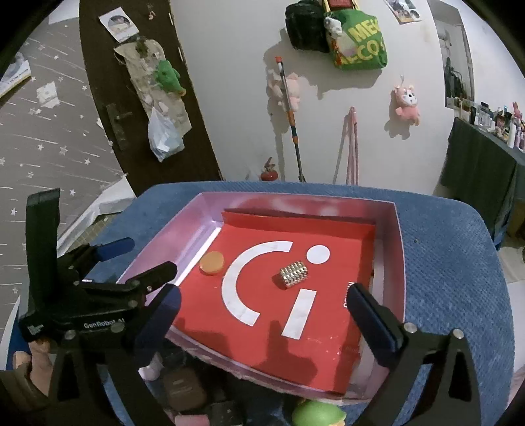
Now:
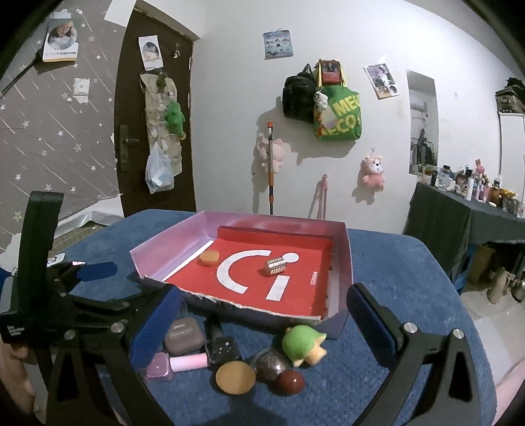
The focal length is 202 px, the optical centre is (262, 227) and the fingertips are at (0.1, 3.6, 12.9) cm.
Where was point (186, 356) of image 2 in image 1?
[189, 416]
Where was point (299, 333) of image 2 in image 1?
[311, 417]
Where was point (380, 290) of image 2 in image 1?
[432, 311]
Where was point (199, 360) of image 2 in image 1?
[201, 422]
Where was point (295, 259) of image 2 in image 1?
[324, 257]
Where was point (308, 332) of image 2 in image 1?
[324, 417]
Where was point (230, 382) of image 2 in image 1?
out of view
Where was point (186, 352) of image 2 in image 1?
[188, 410]
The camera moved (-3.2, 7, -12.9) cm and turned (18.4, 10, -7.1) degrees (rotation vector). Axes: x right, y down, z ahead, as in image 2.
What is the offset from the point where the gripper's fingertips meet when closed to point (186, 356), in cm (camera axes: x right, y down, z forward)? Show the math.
In image 1: (189, 416)
Lens distortion: too large to triangulate
Depth ≈ 17.0 cm
Right of the camera ≈ -8.1 cm
Down from the camera ≈ 13.7 cm
Offset = (right, down, depth) - fingertips = (-8.1, 13.7, 17.0) - (0.1, 3.6, 12.9) = (-8.2, 10.1, 4.1) cm
Between the fingers? no
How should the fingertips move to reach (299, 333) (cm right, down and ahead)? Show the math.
In image 1: (311, 417)
Lens distortion: too large to triangulate
Depth ≈ 18.3 cm
Right of the camera ≈ 3.7 cm
Down from the camera ≈ 10.8 cm
Offset = (right, down, depth) - fingertips = (3.7, 10.8, 18.3) - (0.1, 3.6, 12.9) = (3.6, 7.2, 5.4) cm
Between the fingers? no
